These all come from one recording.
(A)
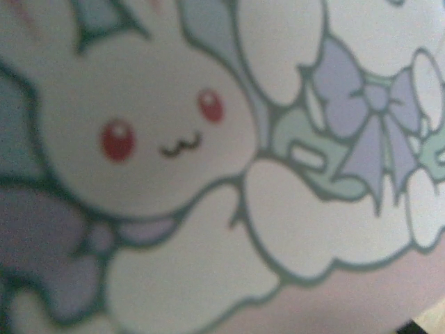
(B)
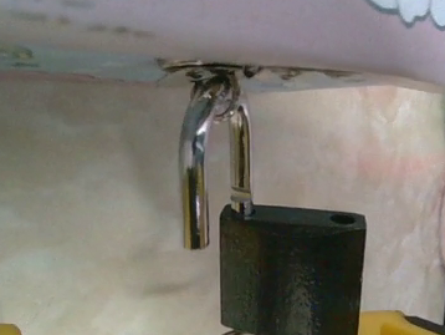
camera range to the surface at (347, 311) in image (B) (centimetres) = 11
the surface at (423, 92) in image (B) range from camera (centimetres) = 31
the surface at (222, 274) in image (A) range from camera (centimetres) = 3
